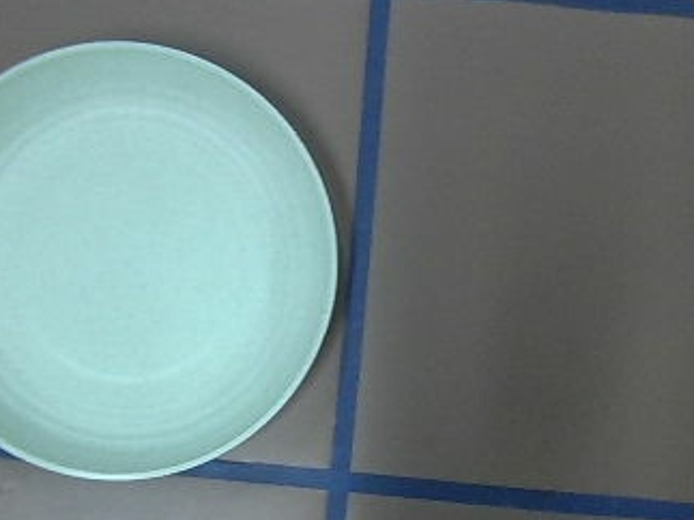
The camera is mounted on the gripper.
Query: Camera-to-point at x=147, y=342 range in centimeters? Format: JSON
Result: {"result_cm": 47.4}
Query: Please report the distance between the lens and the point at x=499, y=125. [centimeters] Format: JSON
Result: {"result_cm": 48.5}
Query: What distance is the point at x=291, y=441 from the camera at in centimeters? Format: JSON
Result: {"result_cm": 47.3}
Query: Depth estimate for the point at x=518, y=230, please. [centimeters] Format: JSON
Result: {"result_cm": 48.1}
